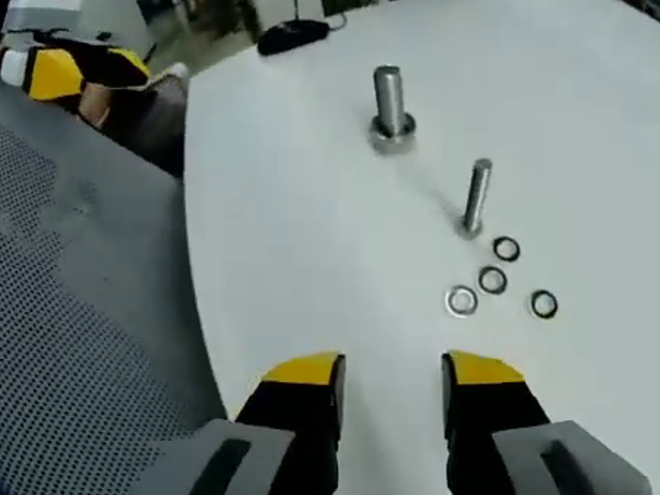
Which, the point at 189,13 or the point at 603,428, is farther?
the point at 189,13

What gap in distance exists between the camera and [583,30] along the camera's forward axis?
0.965ft

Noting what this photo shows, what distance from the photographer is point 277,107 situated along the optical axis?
1.001 feet

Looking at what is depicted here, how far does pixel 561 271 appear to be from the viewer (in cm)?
15.1

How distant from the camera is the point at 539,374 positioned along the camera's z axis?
5.06 inches

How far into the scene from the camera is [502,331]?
0.482 ft

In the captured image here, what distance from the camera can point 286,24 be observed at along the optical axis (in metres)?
0.37

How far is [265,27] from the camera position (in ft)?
5.38

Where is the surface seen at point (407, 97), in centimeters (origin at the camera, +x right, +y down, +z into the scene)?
(7.1, -14.3, 26.4)

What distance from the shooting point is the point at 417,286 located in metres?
0.17

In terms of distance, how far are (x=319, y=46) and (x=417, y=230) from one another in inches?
13.18

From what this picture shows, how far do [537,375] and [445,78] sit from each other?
28.4 centimetres

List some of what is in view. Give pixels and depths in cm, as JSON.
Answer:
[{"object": "washers", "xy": [460, 300], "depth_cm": 16.3}]

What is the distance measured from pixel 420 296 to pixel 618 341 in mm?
130

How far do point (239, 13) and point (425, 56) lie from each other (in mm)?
3615

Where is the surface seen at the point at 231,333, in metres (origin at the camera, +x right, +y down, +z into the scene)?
(-0.064, 0.056, 0.189)

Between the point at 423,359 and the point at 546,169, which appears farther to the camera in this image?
the point at 546,169

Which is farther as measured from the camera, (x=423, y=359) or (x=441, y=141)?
(x=441, y=141)
